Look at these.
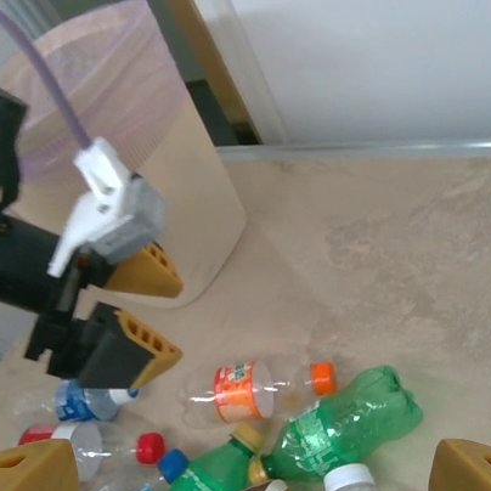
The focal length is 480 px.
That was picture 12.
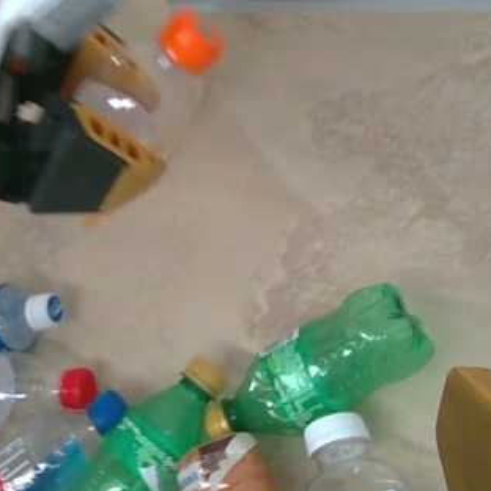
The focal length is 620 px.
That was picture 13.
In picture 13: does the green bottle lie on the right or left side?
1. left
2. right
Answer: 2. right
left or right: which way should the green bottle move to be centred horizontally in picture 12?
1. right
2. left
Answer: 2. left
